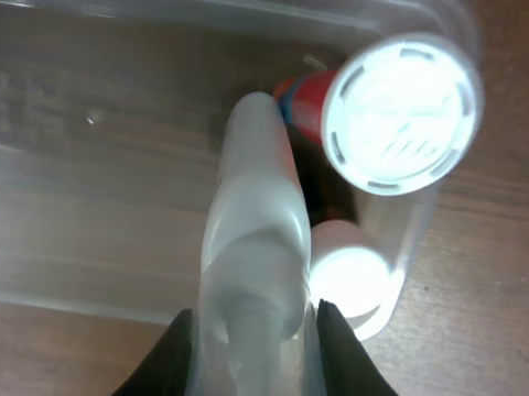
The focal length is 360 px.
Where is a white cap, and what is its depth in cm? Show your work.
Pixel: (405, 102)
Endpoints: (369, 48), (435, 180)
Size in the image = sqrt((435 - 369)**2 + (180 - 48)**2) = 148 px
Real size ~ 3.5 cm
Depth = focal length * real size / size in the image = 360 * 3.5 / 148 = 8.5 cm
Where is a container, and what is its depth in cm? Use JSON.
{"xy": [61, 99], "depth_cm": 21.9}
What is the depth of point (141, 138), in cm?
22.5
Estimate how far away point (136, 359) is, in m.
0.279
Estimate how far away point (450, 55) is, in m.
0.076
